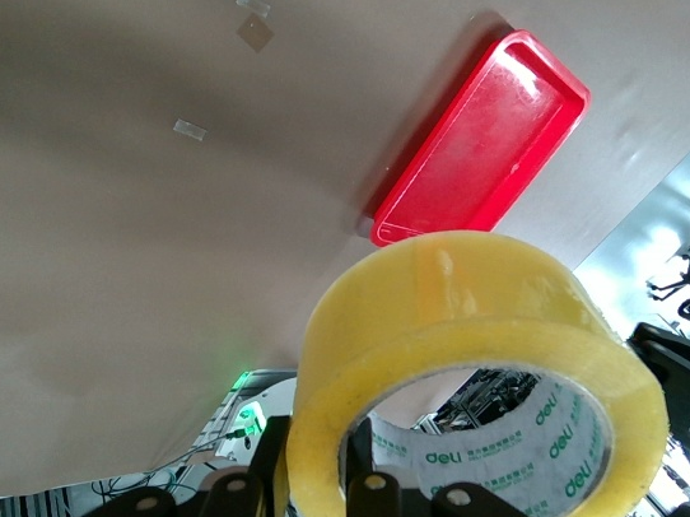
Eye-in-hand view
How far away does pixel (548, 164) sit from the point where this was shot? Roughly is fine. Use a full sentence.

Pixel (548, 164) appears at a camera distance of 87 cm.

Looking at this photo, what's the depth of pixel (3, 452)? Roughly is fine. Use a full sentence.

Along the camera's viewing axis, pixel (3, 452) is 67 cm out.

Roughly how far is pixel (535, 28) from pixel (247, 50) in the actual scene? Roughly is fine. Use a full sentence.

Taking depth into account, pixel (535, 28) and pixel (247, 50) are 39 cm apart.

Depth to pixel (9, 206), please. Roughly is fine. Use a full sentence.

From where the picture was taken, pixel (9, 206) is about 45 cm away.

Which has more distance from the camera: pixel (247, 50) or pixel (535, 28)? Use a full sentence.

Measured from the camera, the farther of pixel (535, 28) and pixel (247, 50) is pixel (535, 28).

